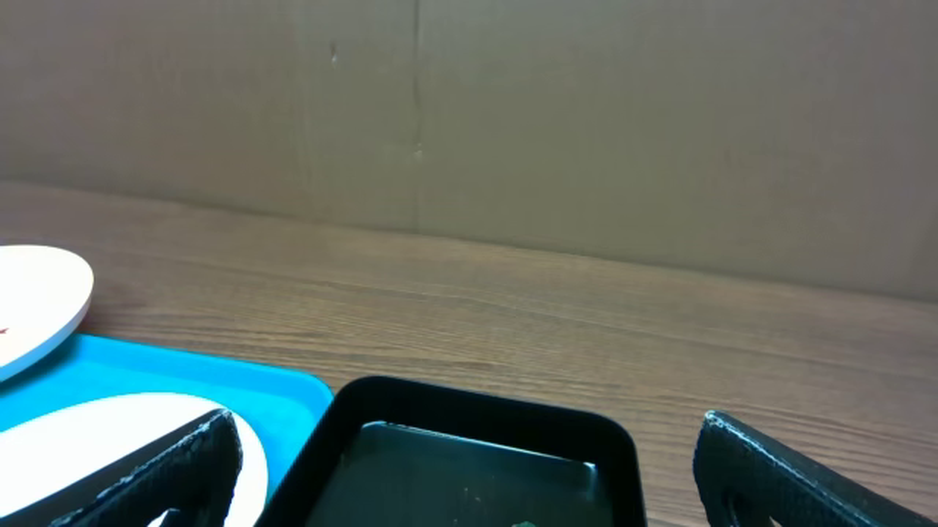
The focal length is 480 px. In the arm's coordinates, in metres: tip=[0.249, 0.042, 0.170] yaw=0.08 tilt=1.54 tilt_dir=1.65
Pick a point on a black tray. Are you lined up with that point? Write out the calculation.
Black tray: at (484, 438)
Where the gripper would land if it went straight down: below the picture
Error right in the picture: about 0.023 m
Error up in the picture: about 0.166 m
Picture right, in the arm's axes = (cos(yaw), sin(yaw)) = (cos(0.08), sin(0.08)) = (0.997, 0.080)
Picture up, in the arm's axes = (-sin(yaw), cos(yaw)) = (-0.080, 0.997)
Move = error right * picture right + error up * picture up = 0.023 * (0.997, 0.080) + 0.166 * (-0.080, 0.997) = (0.010, 0.167) m
Target = tip + move = (0.249, 0.042) + (0.010, 0.167) = (0.259, 0.209) m
Length of the move = sqrt(0.010^2 + 0.167^2) = 0.167 m
Lined up (within 0.02 m)? 0.167 >= 0.02, so no
